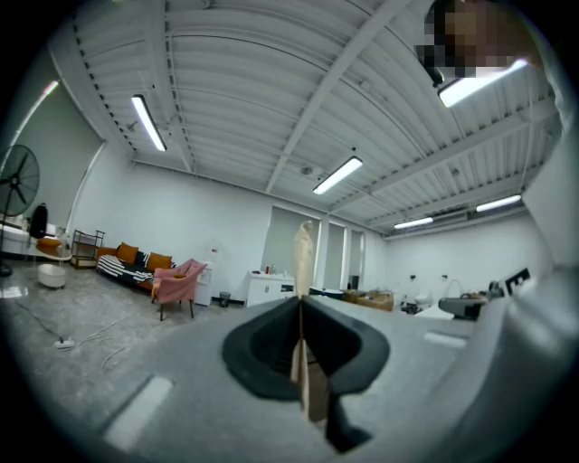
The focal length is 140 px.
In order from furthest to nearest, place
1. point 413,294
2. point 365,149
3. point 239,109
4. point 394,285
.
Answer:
point 394,285 > point 413,294 > point 365,149 > point 239,109

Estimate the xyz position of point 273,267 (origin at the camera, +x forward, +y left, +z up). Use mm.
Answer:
(3019, 452, -836)

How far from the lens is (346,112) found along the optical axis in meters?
1.252

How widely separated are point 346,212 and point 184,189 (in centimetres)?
438.0

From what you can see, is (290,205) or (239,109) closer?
(239,109)

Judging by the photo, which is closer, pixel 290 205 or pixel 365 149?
pixel 365 149

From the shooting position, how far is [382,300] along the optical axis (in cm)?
257.4

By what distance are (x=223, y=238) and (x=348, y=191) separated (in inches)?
116.46

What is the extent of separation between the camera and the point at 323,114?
1.342 metres

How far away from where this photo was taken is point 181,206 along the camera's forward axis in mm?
2443

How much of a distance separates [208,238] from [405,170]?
3930 mm

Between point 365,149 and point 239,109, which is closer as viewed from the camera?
point 239,109

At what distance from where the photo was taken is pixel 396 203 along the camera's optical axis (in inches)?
117.00

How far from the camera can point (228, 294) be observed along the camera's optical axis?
2404mm

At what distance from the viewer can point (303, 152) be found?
2.016 meters

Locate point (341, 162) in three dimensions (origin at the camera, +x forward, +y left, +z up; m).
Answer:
(2.101, -0.806, 1.151)

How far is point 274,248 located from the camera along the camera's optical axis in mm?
3219

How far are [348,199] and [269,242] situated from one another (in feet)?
7.151

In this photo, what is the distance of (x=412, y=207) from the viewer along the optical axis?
295.0 cm

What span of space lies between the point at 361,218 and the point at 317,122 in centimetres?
355.7

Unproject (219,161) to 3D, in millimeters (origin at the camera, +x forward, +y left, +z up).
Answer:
(2438, 1525, 1421)

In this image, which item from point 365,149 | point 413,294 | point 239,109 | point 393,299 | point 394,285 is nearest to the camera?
point 239,109

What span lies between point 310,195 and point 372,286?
3.712 meters
